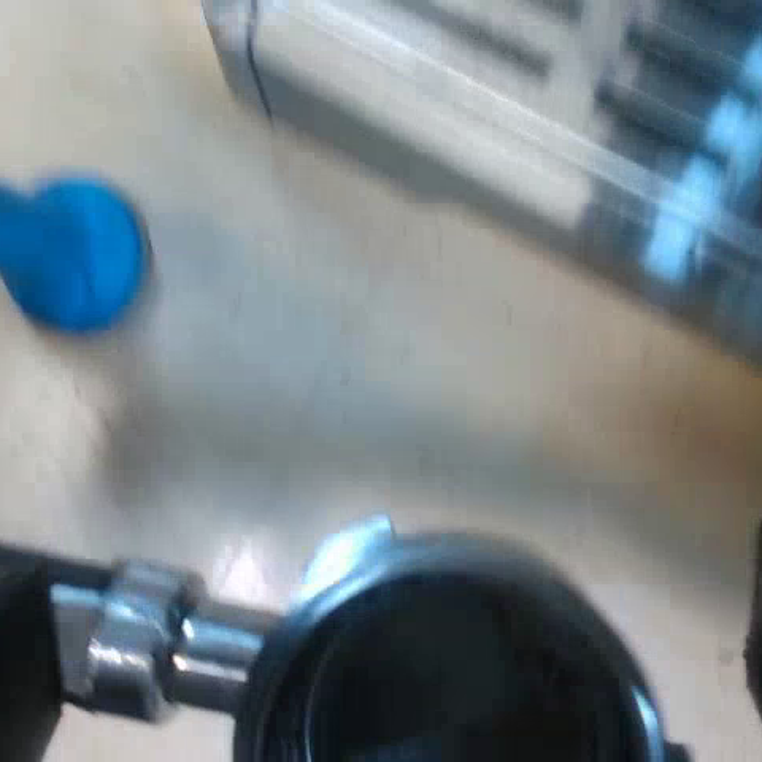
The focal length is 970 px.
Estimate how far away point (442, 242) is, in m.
0.31
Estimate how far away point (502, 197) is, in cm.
25.8
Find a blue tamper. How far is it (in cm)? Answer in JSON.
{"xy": [56, 246], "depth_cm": 29.8}
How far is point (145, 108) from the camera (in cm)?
32.9
